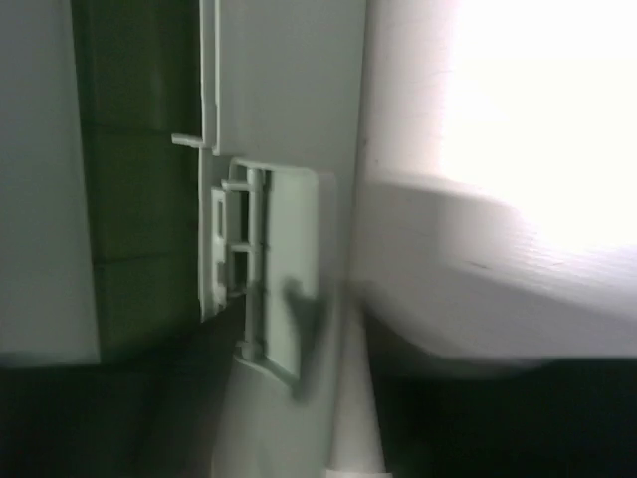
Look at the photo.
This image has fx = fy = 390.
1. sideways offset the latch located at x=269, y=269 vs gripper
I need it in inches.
0.5 to the left
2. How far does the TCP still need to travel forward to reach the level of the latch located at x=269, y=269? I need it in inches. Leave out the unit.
0.4
